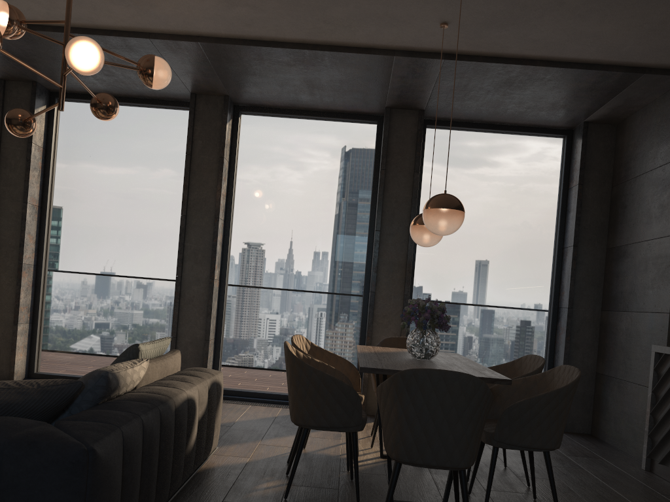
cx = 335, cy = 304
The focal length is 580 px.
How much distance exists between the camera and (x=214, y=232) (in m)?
5.66

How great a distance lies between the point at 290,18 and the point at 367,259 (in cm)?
247

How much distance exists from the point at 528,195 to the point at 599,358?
5.75 ft

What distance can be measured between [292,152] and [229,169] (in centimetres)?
67

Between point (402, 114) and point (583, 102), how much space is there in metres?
1.63

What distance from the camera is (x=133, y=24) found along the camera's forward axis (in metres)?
4.38

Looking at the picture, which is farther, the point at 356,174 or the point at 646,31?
the point at 356,174

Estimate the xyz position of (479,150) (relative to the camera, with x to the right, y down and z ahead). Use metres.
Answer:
(1.48, -1.56, 5.89)

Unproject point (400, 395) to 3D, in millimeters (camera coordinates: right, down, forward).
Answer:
(287, 402, 2546)

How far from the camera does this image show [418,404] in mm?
2520

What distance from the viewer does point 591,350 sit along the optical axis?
5600 mm

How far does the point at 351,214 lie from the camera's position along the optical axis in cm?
592

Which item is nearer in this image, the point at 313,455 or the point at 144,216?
the point at 313,455

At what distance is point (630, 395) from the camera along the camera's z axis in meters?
4.90

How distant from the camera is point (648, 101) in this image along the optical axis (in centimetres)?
494

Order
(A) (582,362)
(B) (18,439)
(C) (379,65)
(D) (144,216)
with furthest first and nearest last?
(D) (144,216)
(A) (582,362)
(C) (379,65)
(B) (18,439)

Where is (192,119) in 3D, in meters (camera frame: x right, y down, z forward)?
(-1.40, -1.81, 5.66)

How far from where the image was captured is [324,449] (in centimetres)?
423

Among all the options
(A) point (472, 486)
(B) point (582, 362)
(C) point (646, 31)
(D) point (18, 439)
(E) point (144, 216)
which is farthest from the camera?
(E) point (144, 216)

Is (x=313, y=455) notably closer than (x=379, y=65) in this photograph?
Yes

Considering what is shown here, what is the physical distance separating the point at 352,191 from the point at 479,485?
331 centimetres

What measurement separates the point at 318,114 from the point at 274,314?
210cm

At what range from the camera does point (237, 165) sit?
5.95 metres
